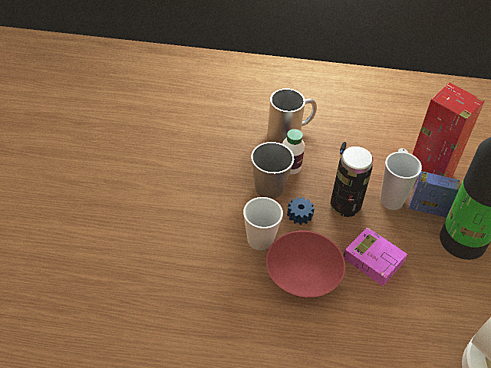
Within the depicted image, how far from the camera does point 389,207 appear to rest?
127.3cm

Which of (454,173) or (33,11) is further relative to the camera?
(33,11)

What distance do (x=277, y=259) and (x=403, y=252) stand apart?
0.23 m

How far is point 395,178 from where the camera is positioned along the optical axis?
3.934ft

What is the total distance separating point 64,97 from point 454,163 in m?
0.84

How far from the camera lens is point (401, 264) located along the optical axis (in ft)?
3.90

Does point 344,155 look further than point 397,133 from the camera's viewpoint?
No

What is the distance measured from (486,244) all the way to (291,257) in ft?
1.15

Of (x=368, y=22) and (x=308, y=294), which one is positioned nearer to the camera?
(x=308, y=294)

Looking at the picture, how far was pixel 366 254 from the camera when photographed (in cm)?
117.2

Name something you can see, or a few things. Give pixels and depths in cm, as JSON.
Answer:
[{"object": "bowl", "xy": [305, 264], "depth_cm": 118.2}, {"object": "gear", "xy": [300, 210], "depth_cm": 123.8}]

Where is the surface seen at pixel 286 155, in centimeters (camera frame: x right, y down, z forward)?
(7.9, -5.5, 125.9)

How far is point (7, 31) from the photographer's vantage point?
159.5cm

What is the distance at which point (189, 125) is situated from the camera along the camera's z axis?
4.618ft

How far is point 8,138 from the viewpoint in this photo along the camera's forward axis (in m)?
1.36

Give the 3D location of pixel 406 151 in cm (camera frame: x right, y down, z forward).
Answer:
(34.0, -6.9, 137.7)

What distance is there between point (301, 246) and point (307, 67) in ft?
1.73

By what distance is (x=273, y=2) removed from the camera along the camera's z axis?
1568 millimetres
